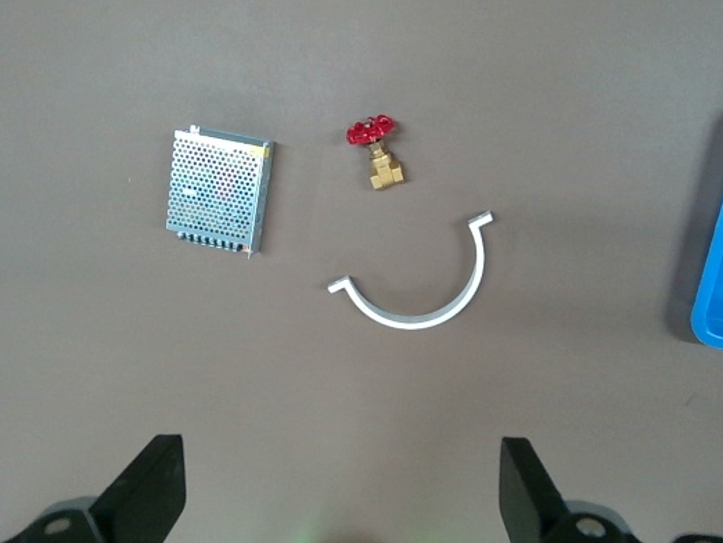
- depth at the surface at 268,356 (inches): 26.3
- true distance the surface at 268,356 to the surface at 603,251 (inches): 16.2
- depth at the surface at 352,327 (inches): 25.4
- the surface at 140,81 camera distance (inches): 23.7
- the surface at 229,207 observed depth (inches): 23.3
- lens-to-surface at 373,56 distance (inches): 22.3
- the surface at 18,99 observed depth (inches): 24.6
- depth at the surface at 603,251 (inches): 23.1
